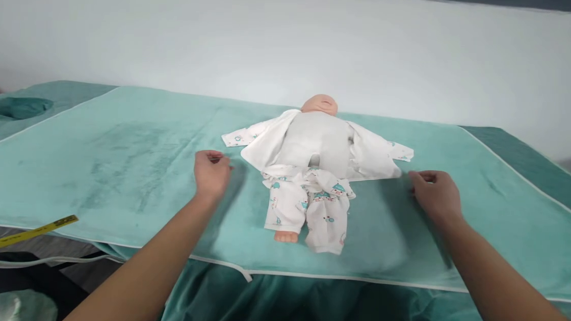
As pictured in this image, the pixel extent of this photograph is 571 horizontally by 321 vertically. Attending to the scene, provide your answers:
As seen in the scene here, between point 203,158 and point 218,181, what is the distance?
0.254 ft

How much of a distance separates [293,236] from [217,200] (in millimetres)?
145

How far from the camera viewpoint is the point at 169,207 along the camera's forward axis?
32.3 cm

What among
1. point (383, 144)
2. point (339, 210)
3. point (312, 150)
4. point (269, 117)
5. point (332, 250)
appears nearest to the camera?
point (332, 250)

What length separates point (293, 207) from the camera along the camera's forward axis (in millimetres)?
272

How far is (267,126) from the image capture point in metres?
0.433

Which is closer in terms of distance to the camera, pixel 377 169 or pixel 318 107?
pixel 377 169

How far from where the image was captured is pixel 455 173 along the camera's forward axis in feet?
1.363

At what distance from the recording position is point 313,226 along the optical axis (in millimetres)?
258

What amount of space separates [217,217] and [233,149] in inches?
8.34

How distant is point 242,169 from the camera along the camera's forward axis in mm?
402

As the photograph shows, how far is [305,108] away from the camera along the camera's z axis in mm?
468

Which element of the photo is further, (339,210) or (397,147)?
(397,147)

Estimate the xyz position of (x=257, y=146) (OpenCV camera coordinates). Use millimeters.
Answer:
(-71, -49, 417)

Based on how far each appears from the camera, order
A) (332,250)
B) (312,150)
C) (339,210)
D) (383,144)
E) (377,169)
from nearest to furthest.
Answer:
(332,250) < (339,210) < (312,150) < (377,169) < (383,144)

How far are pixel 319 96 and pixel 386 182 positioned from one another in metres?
0.333

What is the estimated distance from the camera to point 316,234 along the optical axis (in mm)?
248

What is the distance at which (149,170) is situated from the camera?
1.204 feet

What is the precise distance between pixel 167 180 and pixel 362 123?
0.581 meters

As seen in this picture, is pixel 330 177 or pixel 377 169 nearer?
pixel 330 177

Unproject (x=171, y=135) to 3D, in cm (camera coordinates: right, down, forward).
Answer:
(-30.3, -8.9, 44.2)

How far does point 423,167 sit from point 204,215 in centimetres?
50.6

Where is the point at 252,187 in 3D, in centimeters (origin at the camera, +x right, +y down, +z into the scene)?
(-6.9, 7.4, 35.9)
